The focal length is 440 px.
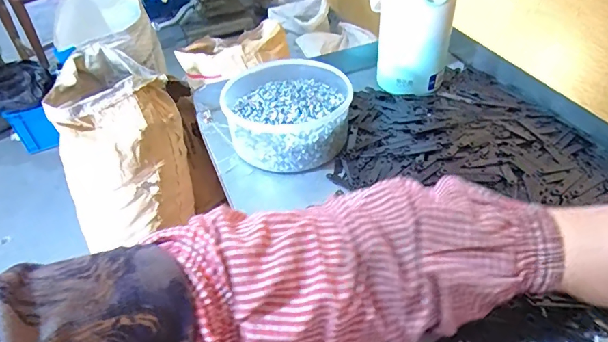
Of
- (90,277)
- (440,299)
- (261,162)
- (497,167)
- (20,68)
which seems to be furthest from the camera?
(20,68)

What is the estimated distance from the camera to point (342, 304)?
0.260m

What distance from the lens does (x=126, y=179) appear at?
117.2 cm

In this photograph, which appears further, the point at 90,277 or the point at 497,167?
the point at 497,167

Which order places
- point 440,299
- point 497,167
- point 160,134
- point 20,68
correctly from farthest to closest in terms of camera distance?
1. point 20,68
2. point 160,134
3. point 497,167
4. point 440,299

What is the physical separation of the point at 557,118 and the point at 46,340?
551 mm

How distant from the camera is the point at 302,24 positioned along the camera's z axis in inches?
84.68

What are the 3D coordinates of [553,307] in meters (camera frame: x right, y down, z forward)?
(0.193, 0.106, 0.341)

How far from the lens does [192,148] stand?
4.888 ft

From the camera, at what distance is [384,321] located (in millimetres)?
278

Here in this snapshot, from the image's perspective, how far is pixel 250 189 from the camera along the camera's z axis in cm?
50.4

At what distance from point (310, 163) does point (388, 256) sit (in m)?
0.237

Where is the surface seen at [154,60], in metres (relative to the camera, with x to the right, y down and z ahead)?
(-0.533, -0.392, 1.559)

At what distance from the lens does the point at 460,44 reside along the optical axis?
0.655 meters

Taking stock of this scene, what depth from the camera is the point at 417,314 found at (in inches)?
10.68

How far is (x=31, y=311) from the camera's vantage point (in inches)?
7.62

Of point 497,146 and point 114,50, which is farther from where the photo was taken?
point 114,50

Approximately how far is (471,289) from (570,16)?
1.381 m

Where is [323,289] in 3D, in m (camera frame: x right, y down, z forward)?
(0.011, 0.070, 0.259)

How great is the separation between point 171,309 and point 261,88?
1.229ft

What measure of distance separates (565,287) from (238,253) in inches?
8.16

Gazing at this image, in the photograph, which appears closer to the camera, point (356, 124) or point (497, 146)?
point (497, 146)

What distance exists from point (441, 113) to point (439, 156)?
0.304 feet
